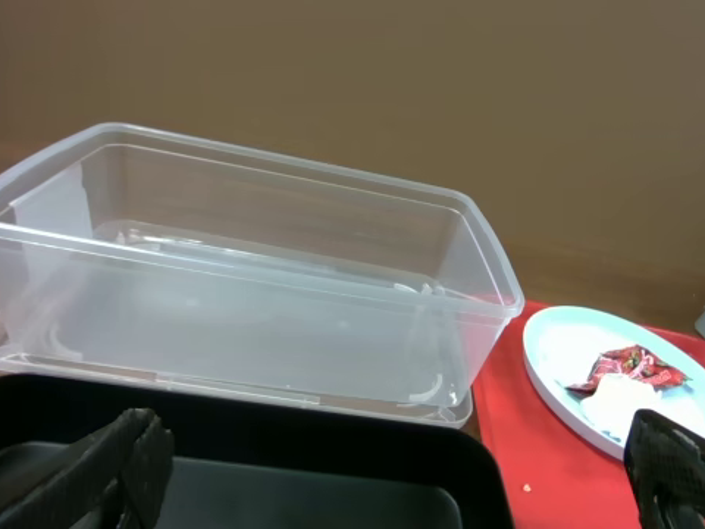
> Which is closer: the spot at 210,376, the spot at 154,49?
A. the spot at 154,49
B. the spot at 210,376
B
> What's the as-the-crow-flies distance from the spot at 367,157 to the spot at 166,509?
A. 0.652m
B. 0.299m
C. 0.963m
D. 0.442m
D
> What is the depth separation between the spot at 166,509 and the spot at 644,160, the farther of the two?
A. 0.057m
B. 0.103m
C. 0.185m
D. 0.332m
D
> i need the depth for the spot at 279,470
A. 0.090m
B. 0.273m
C. 0.051m
D. 0.157m
B
